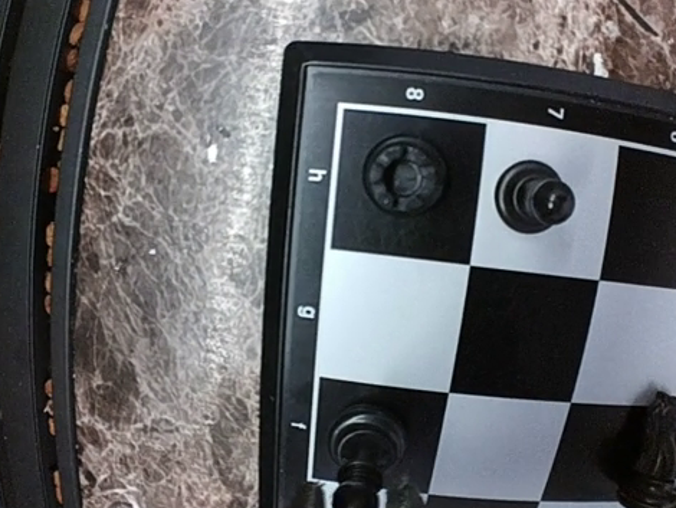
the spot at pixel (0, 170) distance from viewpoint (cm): 14.0
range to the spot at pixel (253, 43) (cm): 12.1
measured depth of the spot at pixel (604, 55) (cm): 10.8
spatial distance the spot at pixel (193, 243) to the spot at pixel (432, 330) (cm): 6.9
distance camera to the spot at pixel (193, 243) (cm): 13.4
